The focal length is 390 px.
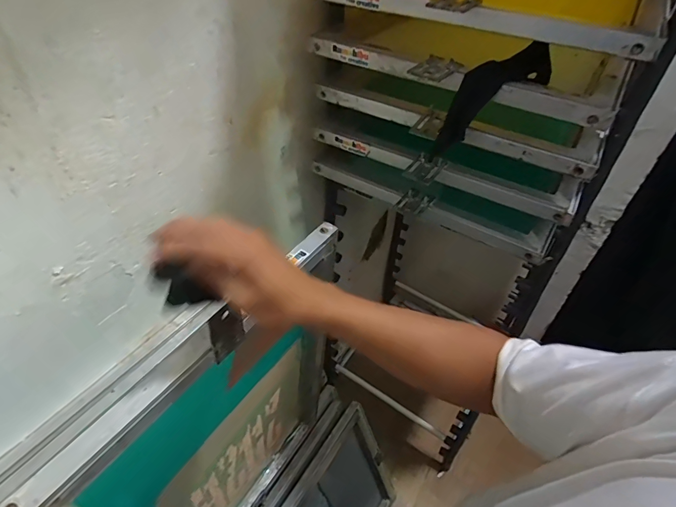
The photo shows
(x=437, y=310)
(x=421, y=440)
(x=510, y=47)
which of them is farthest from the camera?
(x=437, y=310)

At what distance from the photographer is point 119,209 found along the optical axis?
53.0cm

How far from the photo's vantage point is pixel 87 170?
0.475 m

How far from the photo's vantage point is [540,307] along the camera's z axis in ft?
5.091

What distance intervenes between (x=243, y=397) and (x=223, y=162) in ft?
1.267

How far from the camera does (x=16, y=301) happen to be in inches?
18.25

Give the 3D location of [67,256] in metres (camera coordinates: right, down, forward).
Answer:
(-0.339, 0.004, 0.494)

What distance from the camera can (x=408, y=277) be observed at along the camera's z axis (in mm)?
1729

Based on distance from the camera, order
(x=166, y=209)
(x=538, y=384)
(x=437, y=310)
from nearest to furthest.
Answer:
(x=538, y=384)
(x=166, y=209)
(x=437, y=310)

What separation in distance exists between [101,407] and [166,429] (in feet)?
0.338

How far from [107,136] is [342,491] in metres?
1.174

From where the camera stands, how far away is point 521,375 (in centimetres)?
36.5

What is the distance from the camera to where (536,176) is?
1.975 ft

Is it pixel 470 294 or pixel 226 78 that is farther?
pixel 470 294

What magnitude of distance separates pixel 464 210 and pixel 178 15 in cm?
53.1

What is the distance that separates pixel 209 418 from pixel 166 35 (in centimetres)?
54.3

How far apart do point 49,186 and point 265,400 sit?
1.430ft

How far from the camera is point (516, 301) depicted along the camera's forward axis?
0.902m

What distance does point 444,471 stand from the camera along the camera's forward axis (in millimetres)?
1380

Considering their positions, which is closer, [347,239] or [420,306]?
[347,239]

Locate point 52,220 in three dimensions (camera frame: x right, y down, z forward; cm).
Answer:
(-33.4, -3.8, 46.2)

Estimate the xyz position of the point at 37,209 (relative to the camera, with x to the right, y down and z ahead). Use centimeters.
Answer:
(-33.8, -4.9, 44.3)

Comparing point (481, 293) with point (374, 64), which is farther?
point (481, 293)
